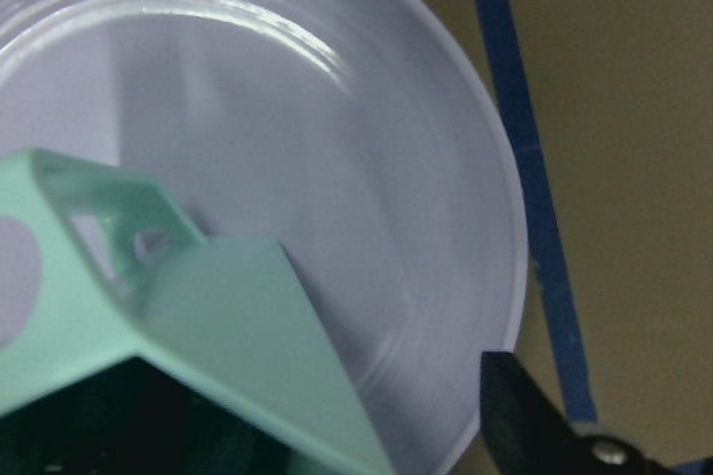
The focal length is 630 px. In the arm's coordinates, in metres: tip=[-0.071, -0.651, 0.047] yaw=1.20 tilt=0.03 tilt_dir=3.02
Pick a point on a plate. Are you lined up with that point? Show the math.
Plate: at (189, 37)
Spot straight below the gripper: (331, 380)
Offset right in the image ≈ -0.037 m
Offset up in the image ≈ 0.090 m
Image right, in the arm's axes = (cos(yaw), sin(yaw)) = (cos(1.20), sin(1.20)) = (0.362, 0.932)
Image up, in the arm's axes = (-sin(yaw), cos(yaw)) = (-0.932, 0.362)
Move = offset right × image right + offset up × image up = -0.037 × (0.362, 0.932) + 0.090 × (-0.932, 0.362) = (-0.097, -0.002) m
Goal = tip + move = (-0.071, -0.651) + (-0.097, -0.002) = (-0.168, -0.653) m
Distance to move = √((-0.097)² + (-0.002)²) = 0.097 m
Lined up (within 0.02 m)? 0.097 ≥ 0.02, so no
